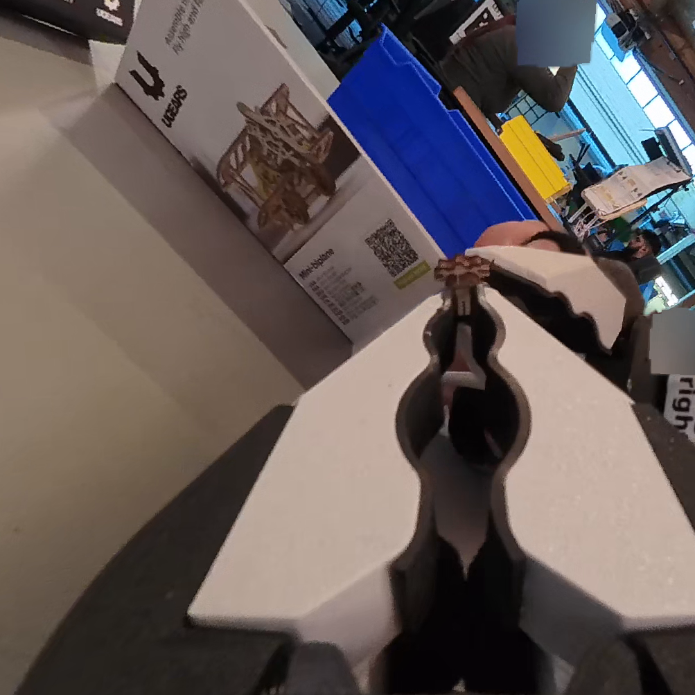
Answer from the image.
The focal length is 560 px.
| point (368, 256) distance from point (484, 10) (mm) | 2809 |
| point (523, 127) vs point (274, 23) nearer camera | point (274, 23) |
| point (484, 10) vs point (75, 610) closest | point (75, 610) |
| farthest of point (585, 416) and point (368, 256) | point (368, 256) |
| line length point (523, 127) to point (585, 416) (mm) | 1930 |
